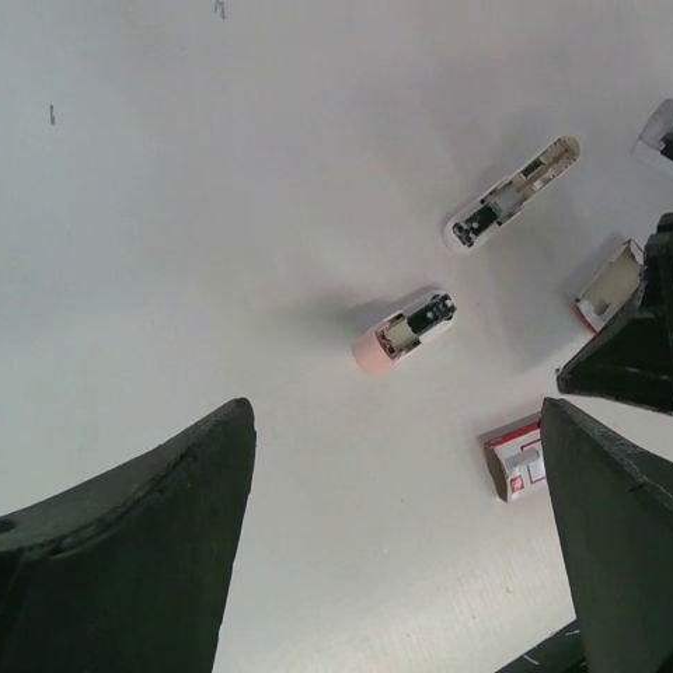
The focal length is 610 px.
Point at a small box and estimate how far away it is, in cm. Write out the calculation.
Position in the image: (513, 459)
Endpoints: (509, 426), (531, 493)
Span in pixels = √((531 − 509)² + (493 − 426)²) = 71 px
Actual span ≈ 4.5 cm
Distance from the camera = focal length × actual span / span in pixels = 610 × 4.5 / 71 = 38.7 cm
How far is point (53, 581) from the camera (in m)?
0.063
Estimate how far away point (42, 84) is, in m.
0.353
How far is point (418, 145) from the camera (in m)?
0.427
